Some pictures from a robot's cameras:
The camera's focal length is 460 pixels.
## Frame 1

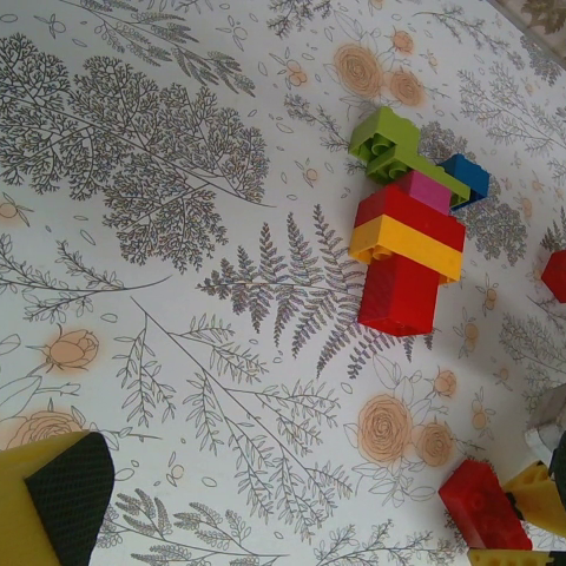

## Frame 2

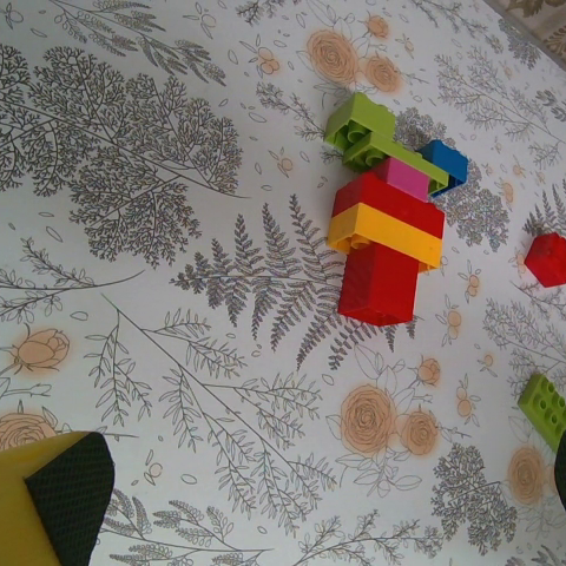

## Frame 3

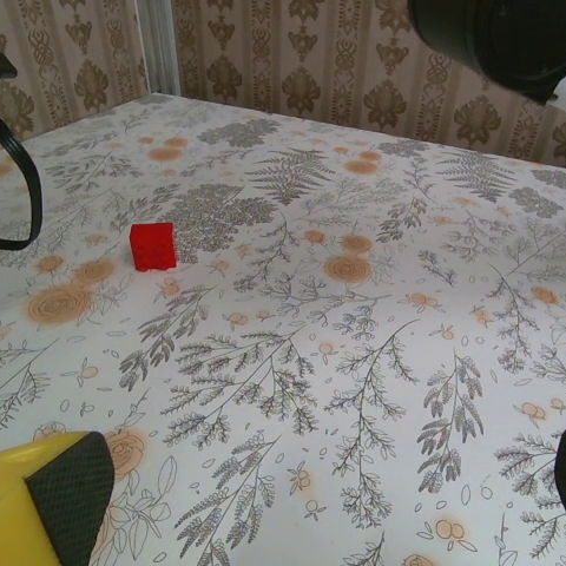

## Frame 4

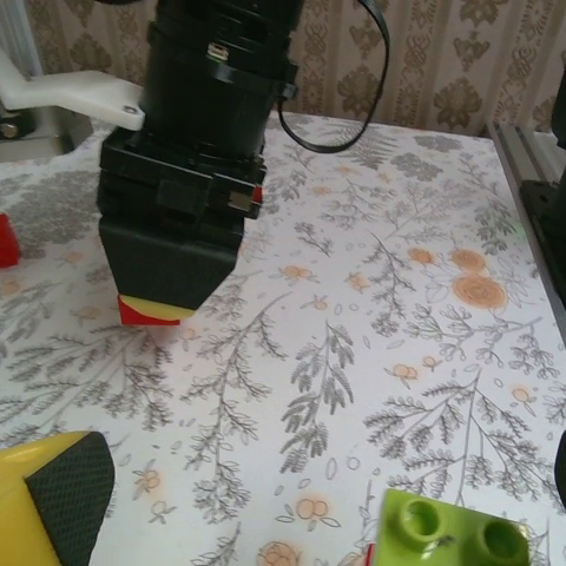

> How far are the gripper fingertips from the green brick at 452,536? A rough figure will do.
3cm
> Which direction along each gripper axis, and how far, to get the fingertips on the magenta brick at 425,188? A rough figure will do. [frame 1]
6cm right, 0cm up and 21cm forward
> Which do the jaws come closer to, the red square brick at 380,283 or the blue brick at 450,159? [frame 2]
the red square brick
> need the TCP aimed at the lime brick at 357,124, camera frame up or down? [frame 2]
up
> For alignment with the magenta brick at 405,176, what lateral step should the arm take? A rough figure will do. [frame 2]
5cm right
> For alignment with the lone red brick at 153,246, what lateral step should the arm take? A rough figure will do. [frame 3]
13cm left
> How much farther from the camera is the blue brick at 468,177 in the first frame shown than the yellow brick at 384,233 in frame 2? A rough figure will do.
4cm
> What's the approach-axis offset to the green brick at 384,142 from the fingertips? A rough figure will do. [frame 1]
22cm
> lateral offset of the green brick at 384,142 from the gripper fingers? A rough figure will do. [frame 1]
3cm right
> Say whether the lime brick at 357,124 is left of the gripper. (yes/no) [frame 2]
no
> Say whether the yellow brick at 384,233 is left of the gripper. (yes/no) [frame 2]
no
